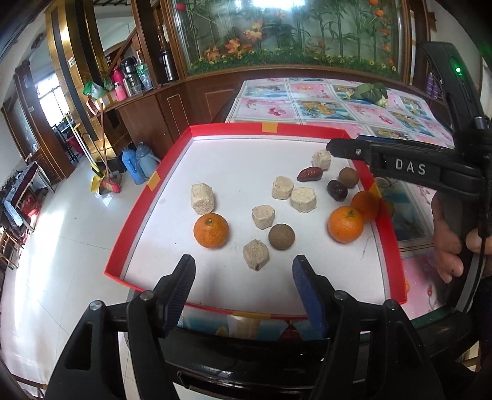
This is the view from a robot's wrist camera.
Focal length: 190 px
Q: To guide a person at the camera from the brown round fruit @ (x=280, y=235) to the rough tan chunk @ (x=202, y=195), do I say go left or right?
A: left
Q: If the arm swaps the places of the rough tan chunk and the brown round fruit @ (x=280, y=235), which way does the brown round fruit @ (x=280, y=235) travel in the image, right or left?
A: left
